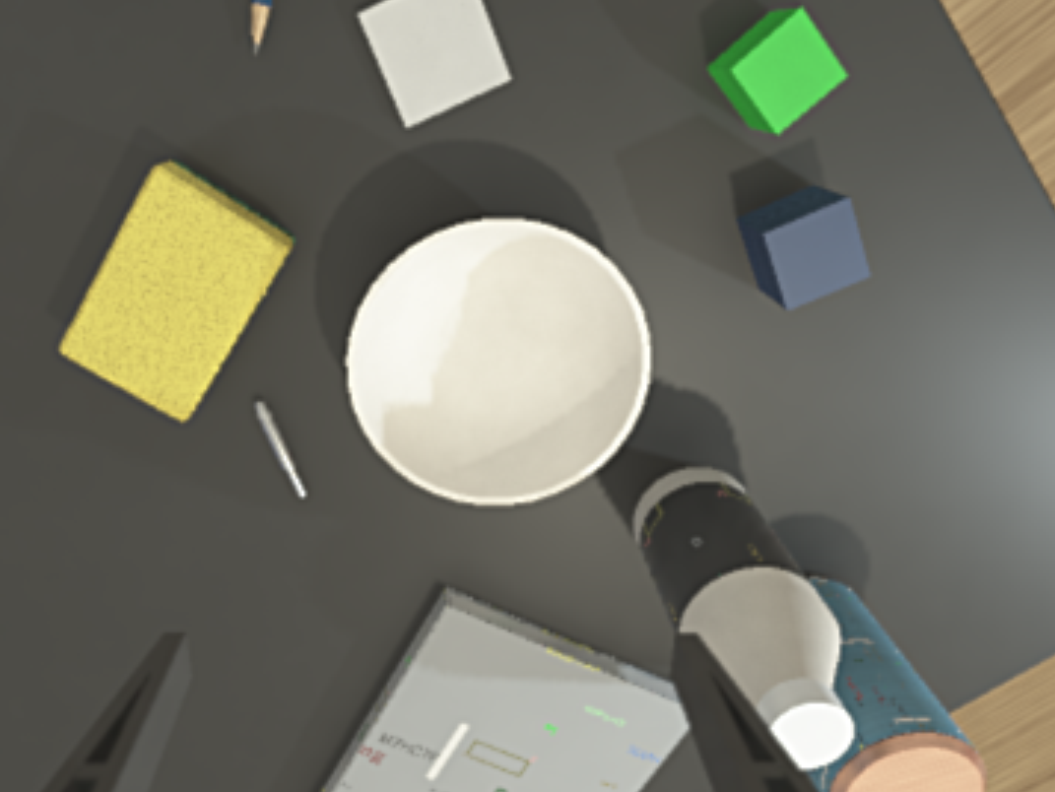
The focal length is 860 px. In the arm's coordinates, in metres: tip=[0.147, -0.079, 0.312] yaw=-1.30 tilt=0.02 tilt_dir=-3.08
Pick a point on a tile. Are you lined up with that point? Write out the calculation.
Tile: at (435, 45)
Going straight down, the gripper lands at: (434, 241)
Offset right in the image ~ 0.000 m
Offset up in the image ~ 0.073 m
Image right, in the arm's axes = (cos(yaw), sin(yaw)) = (cos(-1.30), sin(-1.30)) = (0.267, -0.964)
Image up, in the arm's axes = (-sin(yaw), cos(yaw)) = (0.964, 0.267)
Move = offset right * image right + offset up * image up = 0.000 * (0.267, -0.964) + 0.073 * (0.964, 0.267) = (0.070, 0.019) m
Target = tip + move = (0.147, -0.079) + (0.070, 0.019) = (0.217, -0.060) m
Length of the move = sqrt(0.070**2 + 0.019**2) = 0.073 m
Lined up (within 0.02 m)? 0.073 >= 0.02, so no
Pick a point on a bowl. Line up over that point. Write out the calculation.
Bowl: at (497, 362)
Going straight down, the gripper lands at: (434, 241)
Offset right in the image ~ 0.031 m
Offset up in the image ~ -0.066 m
Image right, in the arm's axes = (cos(yaw), sin(yaw)) = (cos(-1.30), sin(-1.30)) = (0.267, -0.964)
Image up, in the arm's axes = (-sin(yaw), cos(yaw)) = (0.964, 0.267)
Move = offset right * image right + offset up * image up = 0.031 * (0.267, -0.964) + (-0.066) * (0.964, 0.267) = (-0.055, -0.048) m
Target = tip + move = (0.147, -0.079) + (-0.055, -0.048) = (0.092, -0.127) m
Length of the move = sqrt((-0.055)**2 + (-0.048)**2) = 0.073 m
Lined up to begin with (within 0.02 m)? 0.073 >= 0.02, so no
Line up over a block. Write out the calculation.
Block: at (778, 69)
Going straight down, the gripper lands at: (434, 241)
Offset right in the image ~ 0.133 m
Offset up in the image ~ 0.065 m
Image right, in the arm's axes = (cos(yaw), sin(yaw)) = (cos(-1.30), sin(-1.30)) = (0.267, -0.964)
Image up, in the arm's axes = (-sin(yaw), cos(yaw)) = (0.964, 0.267)
Move = offset right * image right + offset up * image up = 0.133 * (0.267, -0.964) + 0.065 * (0.964, 0.267) = (0.098, -0.111) m
Target = tip + move = (0.147, -0.079) + (0.098, -0.111) = (0.245, -0.190) m
Length of the move = sqrt(0.098**2 + (-0.111)**2) = 0.148 m
Lined up to begin with (within 0.02 m)? 0.148 >= 0.02, so no
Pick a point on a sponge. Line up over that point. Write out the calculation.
Sponge: at (175, 291)
Going straight down, the gripper lands at: (434, 241)
Offset right in the image ~ -0.113 m
Offset up in the image ~ -0.026 m
Image right, in the arm's axes = (cos(yaw), sin(yaw)) = (cos(-1.30), sin(-1.30)) = (0.267, -0.964)
Image up, in the arm's axes = (-sin(yaw), cos(yaw)) = (0.964, 0.267)
Move = offset right * image right + offset up * image up = -0.113 * (0.267, -0.964) + (-0.026) * (0.964, 0.267) = (-0.055, 0.102) m
Target = tip + move = (0.147, -0.079) + (-0.055, 0.102) = (0.092, 0.023) m
Length of the move = sqrt((-0.055)**2 + 0.102**2) = 0.116 m
Lined up to begin with (within 0.02 m)? 0.116 >= 0.02, so no
